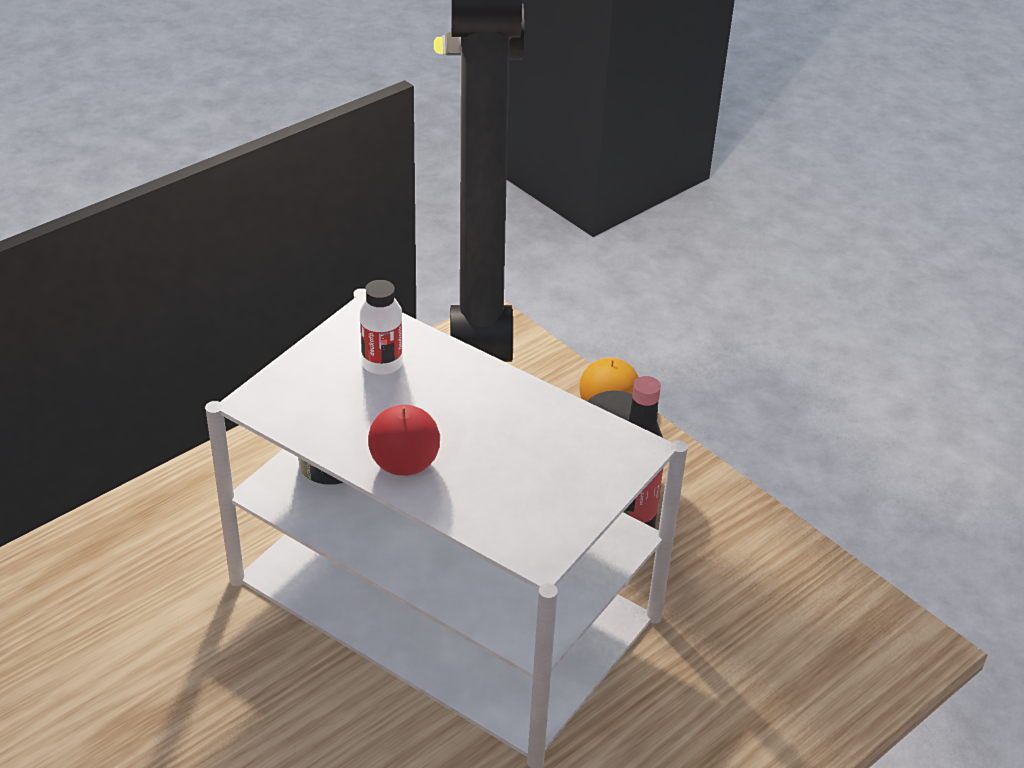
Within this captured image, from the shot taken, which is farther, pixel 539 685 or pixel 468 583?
pixel 468 583

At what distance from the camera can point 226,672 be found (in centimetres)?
161.6

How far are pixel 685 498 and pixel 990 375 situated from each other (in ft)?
4.517

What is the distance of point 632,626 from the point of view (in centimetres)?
167.5

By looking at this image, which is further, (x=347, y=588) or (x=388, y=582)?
(x=347, y=588)

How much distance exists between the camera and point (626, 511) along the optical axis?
1.735 meters

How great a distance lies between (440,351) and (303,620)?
343 millimetres

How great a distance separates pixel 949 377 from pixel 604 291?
0.722m

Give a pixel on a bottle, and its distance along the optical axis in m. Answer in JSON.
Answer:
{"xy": [381, 329], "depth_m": 1.543}

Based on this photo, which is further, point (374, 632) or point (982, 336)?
point (982, 336)

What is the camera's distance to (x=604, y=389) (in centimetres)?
189.4

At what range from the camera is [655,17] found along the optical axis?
3031 mm

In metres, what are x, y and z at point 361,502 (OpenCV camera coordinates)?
(-0.164, 0.129, 1.623)

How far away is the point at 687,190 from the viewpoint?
11.306ft

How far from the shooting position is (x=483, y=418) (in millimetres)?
1537

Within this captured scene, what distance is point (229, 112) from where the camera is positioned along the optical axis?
363.6 centimetres

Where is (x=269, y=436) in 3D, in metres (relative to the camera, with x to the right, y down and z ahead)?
(-0.245, 0.053, 1.506)

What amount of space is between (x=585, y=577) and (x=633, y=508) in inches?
7.72
